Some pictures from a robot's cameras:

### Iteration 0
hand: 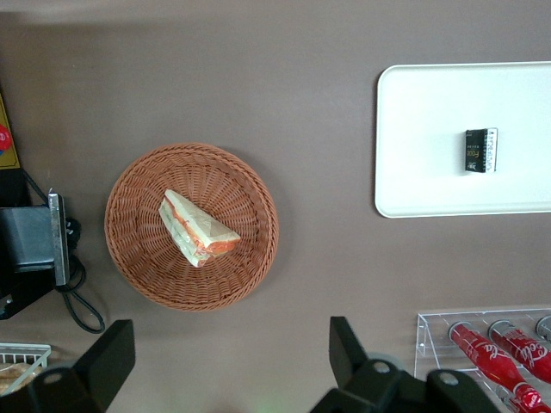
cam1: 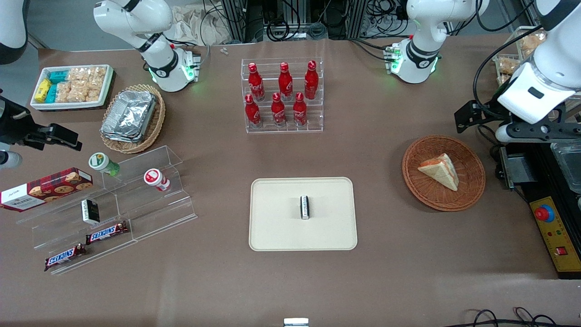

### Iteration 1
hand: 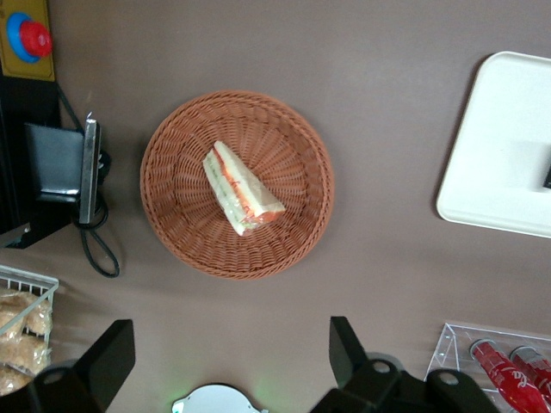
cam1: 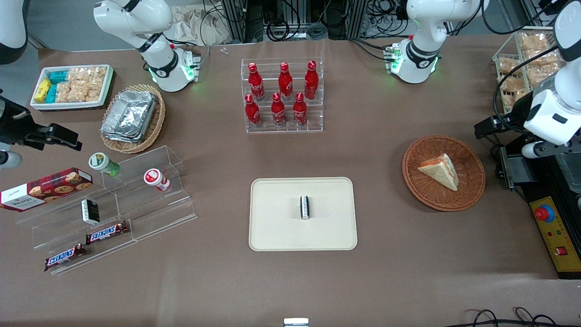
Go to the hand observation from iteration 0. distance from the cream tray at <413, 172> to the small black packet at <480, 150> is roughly 0.111 m
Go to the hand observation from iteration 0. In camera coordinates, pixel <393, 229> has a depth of 0.629 m.
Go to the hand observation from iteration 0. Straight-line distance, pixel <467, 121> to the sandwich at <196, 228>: 0.503 m.
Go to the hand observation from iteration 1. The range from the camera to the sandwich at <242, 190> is 0.453 m.
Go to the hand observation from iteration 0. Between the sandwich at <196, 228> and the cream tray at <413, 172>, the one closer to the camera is the sandwich.
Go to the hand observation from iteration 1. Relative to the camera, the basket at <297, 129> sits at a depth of 0.473 m.
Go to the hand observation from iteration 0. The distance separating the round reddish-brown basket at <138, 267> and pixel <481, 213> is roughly 0.641 m.
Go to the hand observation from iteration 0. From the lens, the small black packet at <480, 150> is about 0.559 m away.
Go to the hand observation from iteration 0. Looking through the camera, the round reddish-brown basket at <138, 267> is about 0.593 m away.
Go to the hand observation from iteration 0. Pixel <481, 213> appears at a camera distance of 0.625 m.
